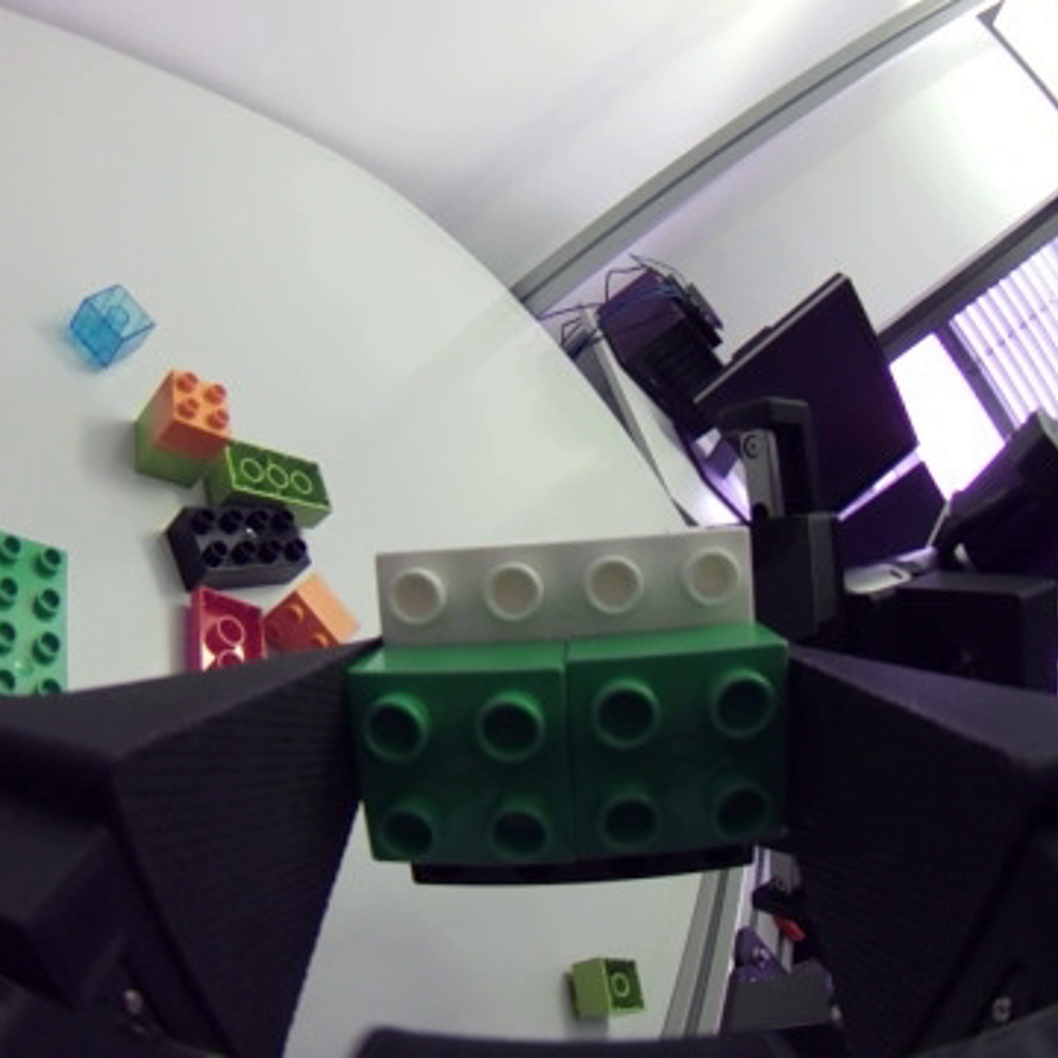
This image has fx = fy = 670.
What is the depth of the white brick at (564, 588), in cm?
11.6
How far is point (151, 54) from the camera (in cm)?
47.5
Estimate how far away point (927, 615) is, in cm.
16.3
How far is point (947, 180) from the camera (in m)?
1.96
